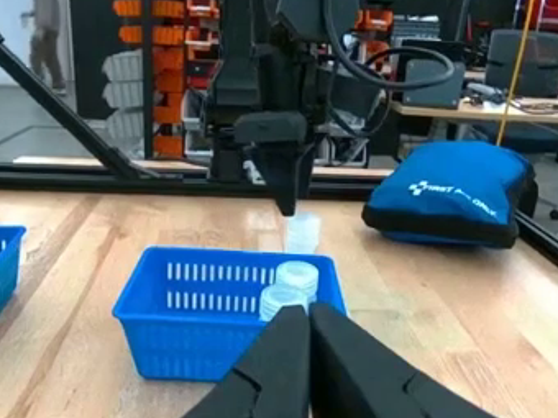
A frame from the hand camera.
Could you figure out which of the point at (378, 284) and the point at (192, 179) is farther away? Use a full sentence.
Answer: Of the point at (378, 284) and the point at (192, 179), the camera is farther from the point at (192, 179).
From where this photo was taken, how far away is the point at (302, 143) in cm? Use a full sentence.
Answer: The scene depth at the point at (302, 143) is 45.6 centimeters.
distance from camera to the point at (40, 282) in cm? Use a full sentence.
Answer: The distance from the camera to the point at (40, 282) is 47.4 centimeters.
